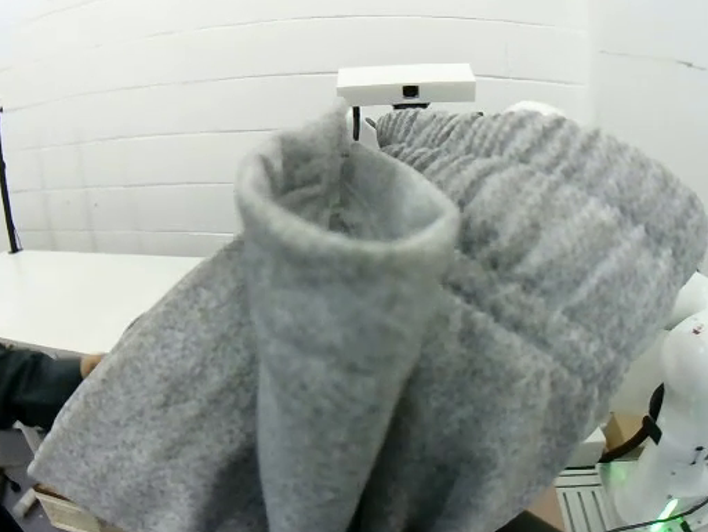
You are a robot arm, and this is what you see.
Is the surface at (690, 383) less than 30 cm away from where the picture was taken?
No.

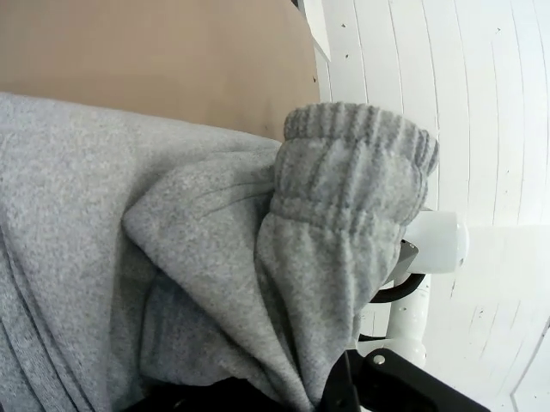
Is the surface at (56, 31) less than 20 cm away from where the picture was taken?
Yes.

